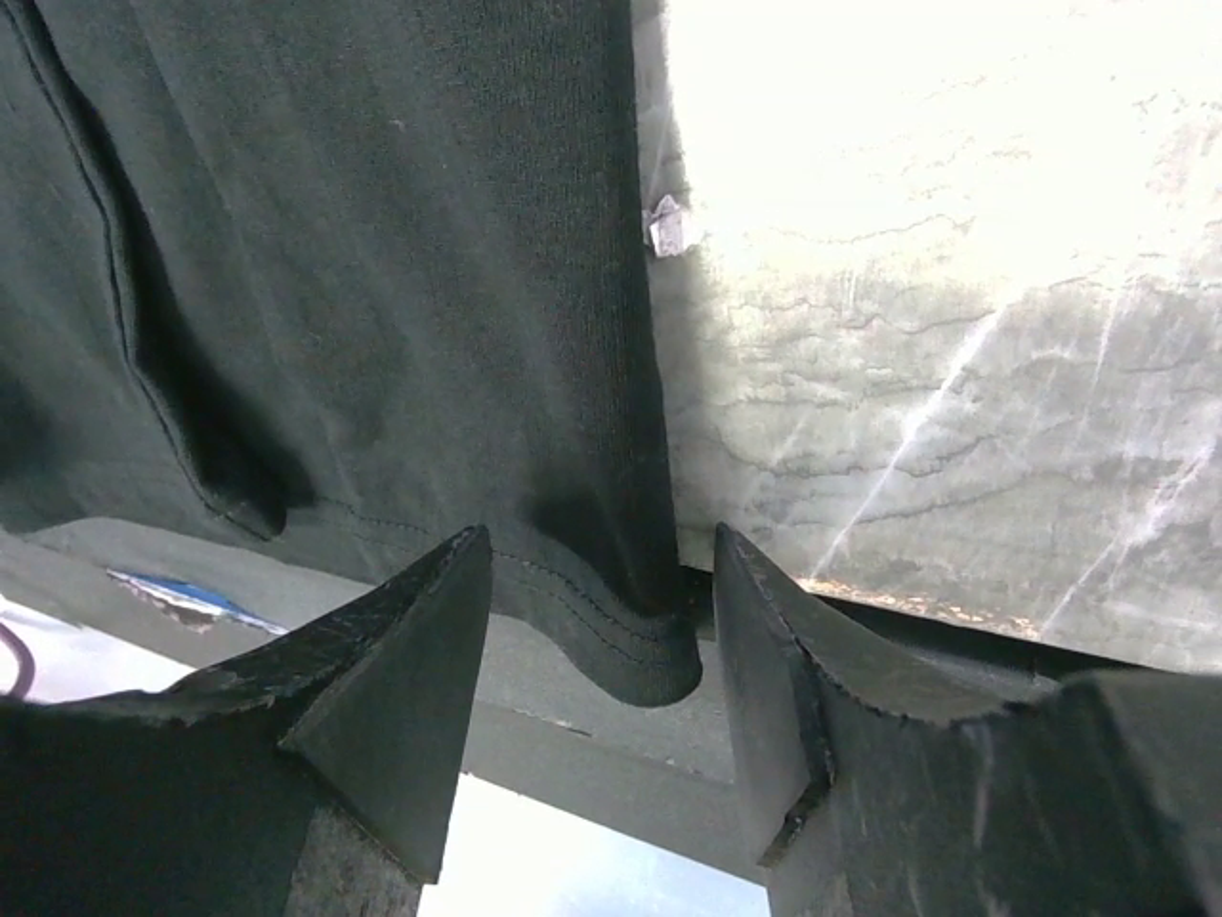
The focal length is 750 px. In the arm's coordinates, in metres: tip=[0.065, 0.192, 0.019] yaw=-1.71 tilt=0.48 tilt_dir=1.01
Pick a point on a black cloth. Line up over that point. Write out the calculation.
Black cloth: at (325, 297)
Spot straight below the gripper: (599, 547)
Gap right in the image ≈ -0.064 m
Gap up in the image ≈ 0.038 m
Image right, in the arm's axes = (cos(yaw), sin(yaw)) = (cos(-1.71), sin(-1.71)) = (-0.139, -0.990)
Image up, in the arm's axes = (-sin(yaw), cos(yaw)) = (0.990, -0.139)
Move = gap right · image right + gap up · image up = -0.064 · (-0.139, -0.990) + 0.038 · (0.990, -0.139) = (0.047, 0.058) m
New position = tip + move = (0.065, 0.192) + (0.047, 0.058) = (0.112, 0.250) m
Length of the move = √(0.047² + 0.058²) = 0.075 m
Lined up already (within 0.02 m)? 0.075 ≥ 0.02, so no
